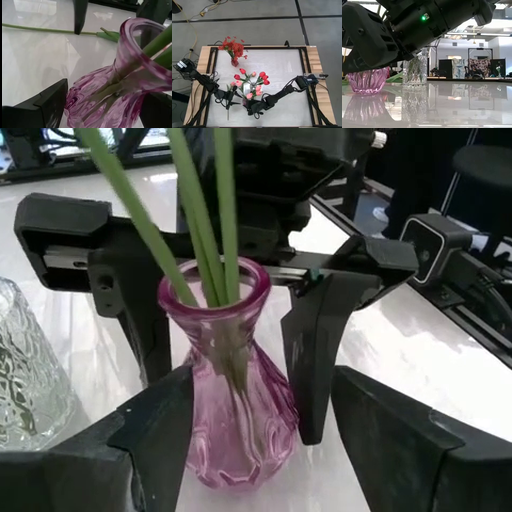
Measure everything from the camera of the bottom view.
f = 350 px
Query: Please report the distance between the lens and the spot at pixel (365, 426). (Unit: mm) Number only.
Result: 85
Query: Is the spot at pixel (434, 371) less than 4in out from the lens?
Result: No
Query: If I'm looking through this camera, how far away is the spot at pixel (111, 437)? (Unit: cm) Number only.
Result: 6.0
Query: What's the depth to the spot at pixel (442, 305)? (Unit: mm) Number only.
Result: 288
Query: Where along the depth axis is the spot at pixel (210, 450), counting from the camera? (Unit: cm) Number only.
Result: 13.7
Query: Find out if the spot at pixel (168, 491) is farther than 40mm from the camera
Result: Yes
